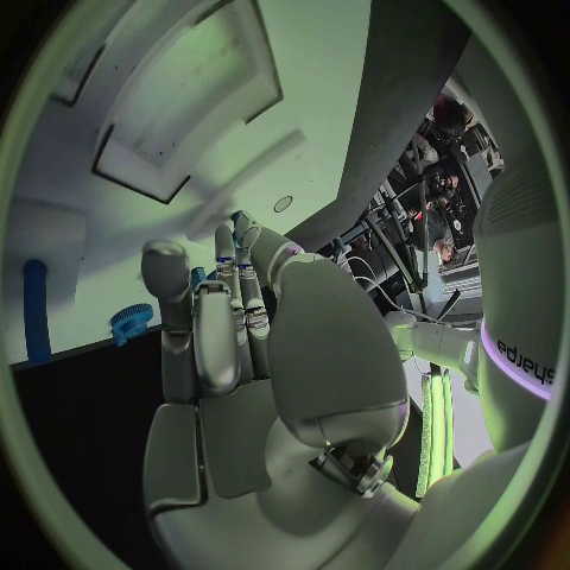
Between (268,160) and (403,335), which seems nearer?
(268,160)

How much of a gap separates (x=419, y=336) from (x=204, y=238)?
0.548 m

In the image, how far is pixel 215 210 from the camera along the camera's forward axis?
109 millimetres

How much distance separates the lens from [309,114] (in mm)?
80

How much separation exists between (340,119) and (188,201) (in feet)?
0.402

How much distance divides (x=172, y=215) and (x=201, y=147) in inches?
2.32

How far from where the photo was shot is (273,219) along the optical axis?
0.593 ft

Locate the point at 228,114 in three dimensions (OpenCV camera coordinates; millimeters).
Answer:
(-20, -52, 46)

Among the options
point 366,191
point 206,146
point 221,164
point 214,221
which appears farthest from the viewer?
point 366,191

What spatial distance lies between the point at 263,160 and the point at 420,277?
0.759 m

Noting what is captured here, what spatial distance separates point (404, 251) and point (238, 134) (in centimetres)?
76.0

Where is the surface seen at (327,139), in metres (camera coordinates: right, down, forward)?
(0.039, -0.097, 0.109)

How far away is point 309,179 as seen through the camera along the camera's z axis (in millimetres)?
151

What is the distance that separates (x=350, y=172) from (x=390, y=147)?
75 mm

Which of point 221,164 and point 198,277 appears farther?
point 198,277

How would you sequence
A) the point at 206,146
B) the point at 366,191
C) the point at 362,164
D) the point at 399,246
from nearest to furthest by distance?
1. the point at 206,146
2. the point at 362,164
3. the point at 366,191
4. the point at 399,246

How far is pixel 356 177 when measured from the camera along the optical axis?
0.215 m

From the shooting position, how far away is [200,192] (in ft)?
0.303

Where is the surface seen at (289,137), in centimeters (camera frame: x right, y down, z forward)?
(0.6, -7.9, 9.0)

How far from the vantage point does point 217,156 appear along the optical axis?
0.252 ft

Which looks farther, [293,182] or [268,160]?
[293,182]

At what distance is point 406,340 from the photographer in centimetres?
37.3

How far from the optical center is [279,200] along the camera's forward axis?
149 mm
